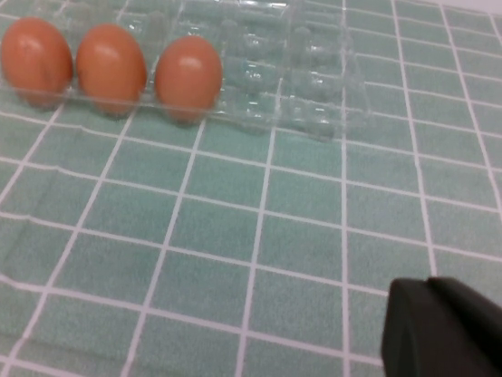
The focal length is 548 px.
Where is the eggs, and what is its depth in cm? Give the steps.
Location: (36, 59)
Endpoints: (36, 18), (36, 98)
Span in pixels = 98 - 18 = 80 px
Physical span ≈ 4.7 cm
Distance from the camera = focal length · physical span / span in pixels = 548 · 4.7 / 80 = 32.2 cm
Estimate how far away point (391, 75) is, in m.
0.435
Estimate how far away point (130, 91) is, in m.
0.332
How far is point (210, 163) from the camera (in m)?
0.339
